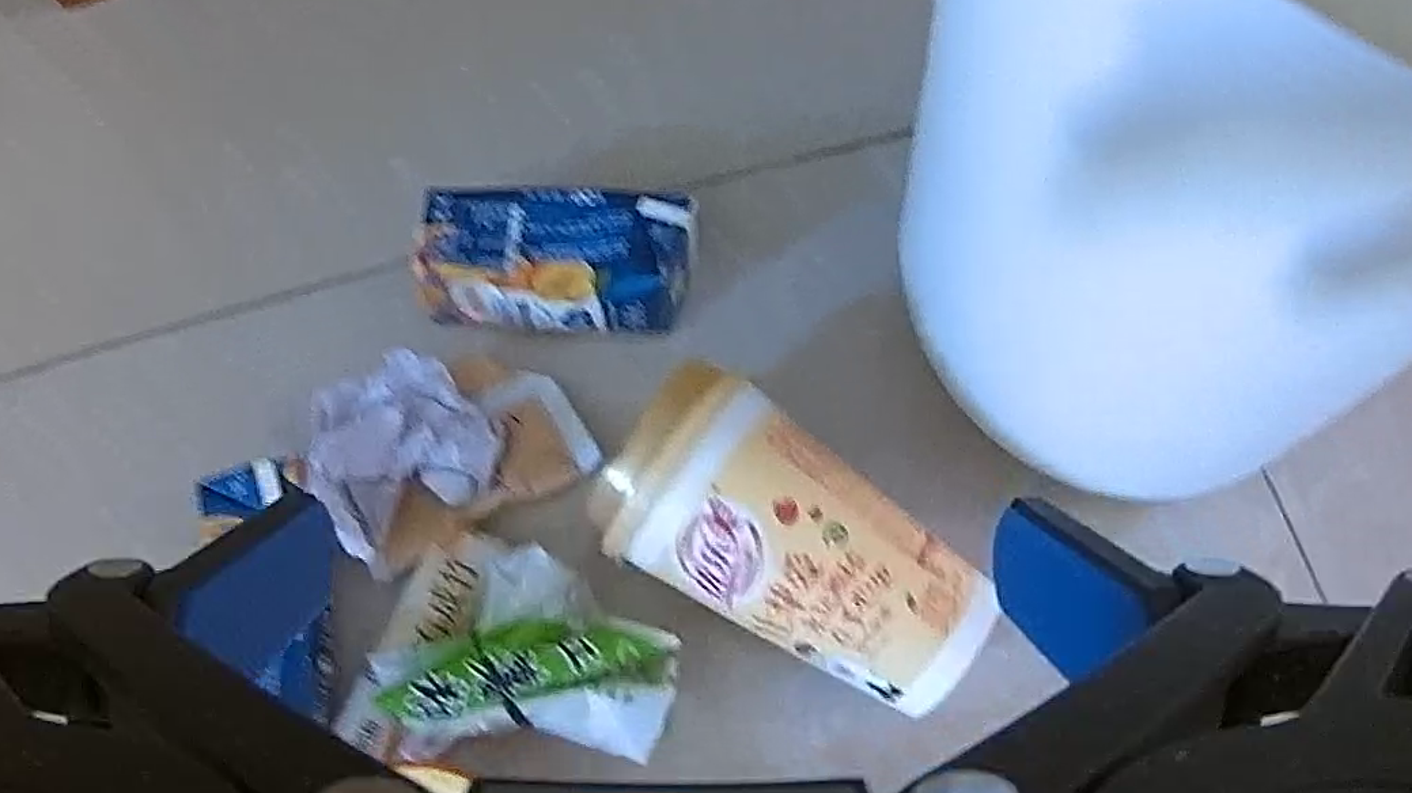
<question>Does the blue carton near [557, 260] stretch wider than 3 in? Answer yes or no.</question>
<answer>No.</answer>
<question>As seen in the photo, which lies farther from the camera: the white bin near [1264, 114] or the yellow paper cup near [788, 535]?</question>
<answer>The more distant is the yellow paper cup.</answer>
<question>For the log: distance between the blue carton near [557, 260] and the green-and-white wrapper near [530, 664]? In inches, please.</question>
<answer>They're about 5.8 in apart.</answer>
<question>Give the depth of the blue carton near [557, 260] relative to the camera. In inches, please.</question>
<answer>Maybe 14.7 in.</answer>
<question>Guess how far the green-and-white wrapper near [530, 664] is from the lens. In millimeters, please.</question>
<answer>It's roughly 302 mm from the lens.</answer>
